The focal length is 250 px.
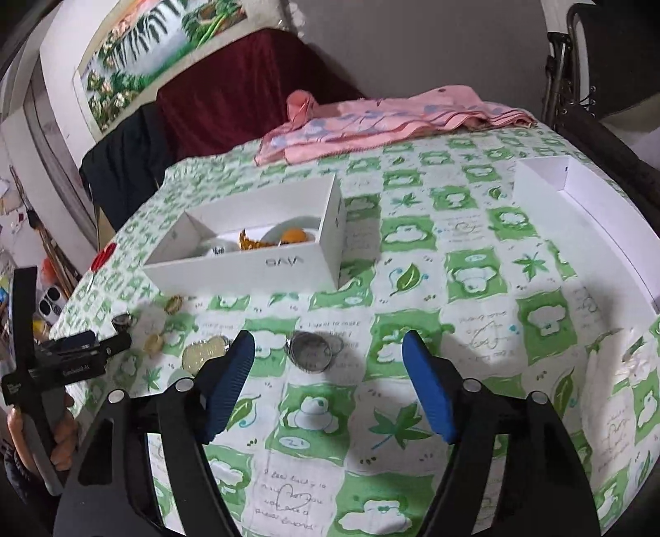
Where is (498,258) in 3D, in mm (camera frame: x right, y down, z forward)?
(122, -9, 152)

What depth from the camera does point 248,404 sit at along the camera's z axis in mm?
131

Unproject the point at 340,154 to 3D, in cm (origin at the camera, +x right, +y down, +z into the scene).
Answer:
(1.8, -16.9, 34.4)

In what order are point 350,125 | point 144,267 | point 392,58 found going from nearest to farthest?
point 144,267 < point 350,125 < point 392,58

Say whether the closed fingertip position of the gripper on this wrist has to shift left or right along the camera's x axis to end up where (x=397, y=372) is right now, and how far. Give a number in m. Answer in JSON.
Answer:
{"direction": "right", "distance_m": 0.036}

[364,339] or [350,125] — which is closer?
[364,339]

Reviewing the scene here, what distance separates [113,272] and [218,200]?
27.3 centimetres

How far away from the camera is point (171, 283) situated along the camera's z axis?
0.206 meters

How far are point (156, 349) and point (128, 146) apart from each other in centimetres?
93.3

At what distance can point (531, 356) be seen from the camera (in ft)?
0.332

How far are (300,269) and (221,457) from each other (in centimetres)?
13.1

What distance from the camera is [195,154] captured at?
0.610 m

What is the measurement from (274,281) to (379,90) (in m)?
0.686

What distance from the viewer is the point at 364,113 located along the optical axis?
1.520 feet

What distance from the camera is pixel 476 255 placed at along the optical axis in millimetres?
160

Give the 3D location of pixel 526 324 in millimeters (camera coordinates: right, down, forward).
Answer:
(118, 32, 114)

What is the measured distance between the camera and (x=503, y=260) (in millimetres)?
149

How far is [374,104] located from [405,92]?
0.392 ft

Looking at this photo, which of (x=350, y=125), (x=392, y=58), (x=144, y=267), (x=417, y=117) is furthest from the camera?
(x=392, y=58)

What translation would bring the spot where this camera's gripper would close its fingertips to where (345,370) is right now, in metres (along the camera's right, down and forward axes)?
(0.009, 0.019, 0.004)

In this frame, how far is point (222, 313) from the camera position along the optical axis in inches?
7.50

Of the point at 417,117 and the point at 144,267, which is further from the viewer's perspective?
the point at 417,117

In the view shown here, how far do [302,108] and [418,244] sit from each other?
17.97 inches

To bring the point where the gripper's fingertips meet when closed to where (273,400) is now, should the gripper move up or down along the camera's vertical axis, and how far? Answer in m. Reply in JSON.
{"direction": "down", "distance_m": 0.038}

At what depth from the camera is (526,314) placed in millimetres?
118

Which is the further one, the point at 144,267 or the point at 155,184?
the point at 155,184

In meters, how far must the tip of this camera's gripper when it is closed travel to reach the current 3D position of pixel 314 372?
0.025
